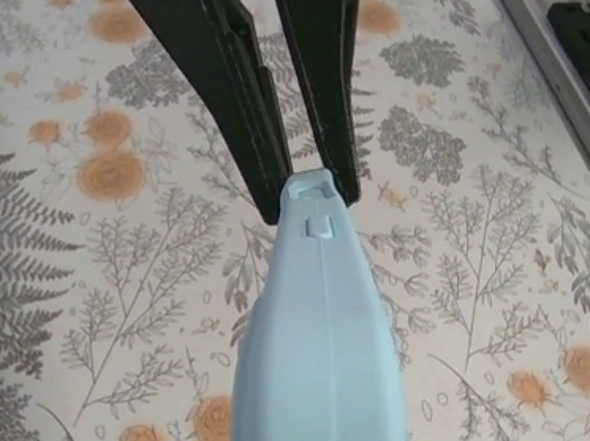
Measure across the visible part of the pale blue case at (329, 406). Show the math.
Actual span ≈ 1.7 cm
Endpoints: (234, 406), (402, 406)
Apparent span = 402 − 234 = 168 px
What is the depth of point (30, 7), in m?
0.505
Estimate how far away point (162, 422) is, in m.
0.338
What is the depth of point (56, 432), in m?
0.330
